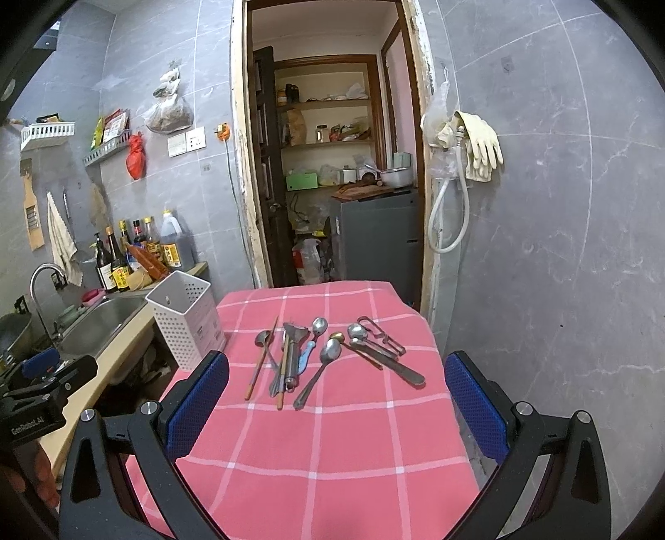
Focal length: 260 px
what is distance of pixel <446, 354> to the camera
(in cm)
About 117.7 cm.

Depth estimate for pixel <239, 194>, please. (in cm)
About 87.0 cm.

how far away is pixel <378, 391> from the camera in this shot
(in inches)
About 13.6 in.

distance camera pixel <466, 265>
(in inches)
About 36.7 in.

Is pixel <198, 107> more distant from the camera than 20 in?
Yes.

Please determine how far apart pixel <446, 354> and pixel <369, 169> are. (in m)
About 1.490 m.

